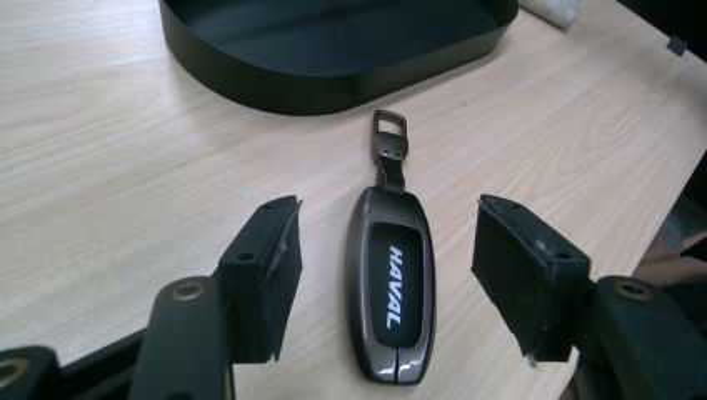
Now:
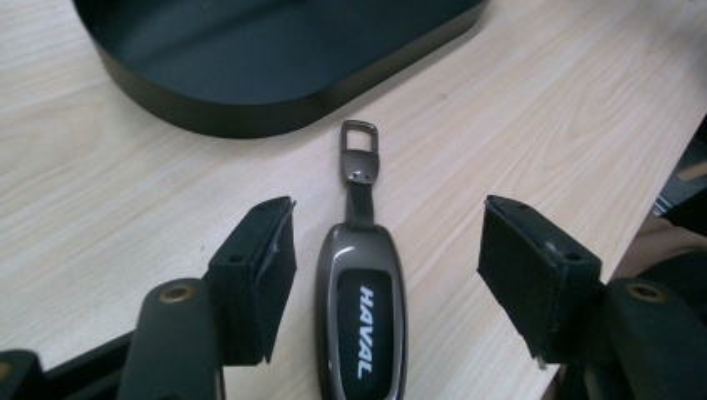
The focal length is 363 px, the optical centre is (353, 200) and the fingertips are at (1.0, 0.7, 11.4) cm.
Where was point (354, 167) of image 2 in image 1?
[385, 145]
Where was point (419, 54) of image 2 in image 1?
[443, 66]
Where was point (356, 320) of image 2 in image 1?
[385, 274]
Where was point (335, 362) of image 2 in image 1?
[367, 308]
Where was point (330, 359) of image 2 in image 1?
[362, 305]
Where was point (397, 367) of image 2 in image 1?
[426, 322]
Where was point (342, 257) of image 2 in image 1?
[375, 214]
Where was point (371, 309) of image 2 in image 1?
[400, 266]
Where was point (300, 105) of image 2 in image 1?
[336, 88]
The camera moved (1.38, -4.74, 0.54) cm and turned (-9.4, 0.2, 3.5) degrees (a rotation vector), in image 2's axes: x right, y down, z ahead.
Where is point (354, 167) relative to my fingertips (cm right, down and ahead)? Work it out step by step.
Match in image 1: (385, 145)
Lens distortion: small
With the camera's turn undone = (385, 145) rotated by (9.4, -0.2, -3.5) degrees = (380, 80)
Parallax in y = 80 - 167 = -87 px
Pixels from centre = 80 - 200 = -120 px
Depth = (focal length × move down - pixels from centre × move ahead) / parallax = (363 × (-4.74) - (-120) × 0.54) / (-87) = (-1720.62 - (-64.8)) / (-87) = -1655.82 / (-87) = 19.0 cm
Right of the camera = (x - centre x) × depth / focal length = (354 - 353) × 19.0 / 363 = 0.1 cm
Down from the camera = (y - centre y) × depth / focal length = (167 - 200) × 19.0 / 363 = -1.7 cm
From the fingertips = (right, down, depth) - fingertips = (0.1, -1.7, 19.0) - (1.0, 0.7, 11.4) = (-0.9, -2.4, 7.6) cm
If I closed now, would that point be between the fingertips? no
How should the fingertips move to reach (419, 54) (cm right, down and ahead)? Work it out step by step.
Match in image 1: (443, 66)
Lens distortion: small
With the camera's turn undone = (443, 66) rotated by (9.4, -0.2, -3.5) degrees = (438, -12)
Parallax in y = -12 - 54 = -66 px
Pixels from centre = -12 - 200 = -212 px
Depth = (focal length × move down - pixels from centre × move ahead) / parallax = (363 × (-4.74) - (-212) × 0.54) / (-66) = (-1720.62 - (-114.48)) / (-66) = -1606.14 / (-66) = 24.3 cm
Right of the camera = (x - centre x) × depth / focal length = (419 - 353) × 24.3 / 363 = 4.4 cm
Down from the camera = (y - centre y) × depth / focal length = (54 - 200) × 24.3 / 363 = -9.8 cm
From the fingertips = (right, down, depth) - fingertips = (4.4, -9.8, 24.3) - (1.0, 0.7, 11.4) = (3.4, -10.5, 12.9) cm
If I closed now, would that point be between the fingertips? no
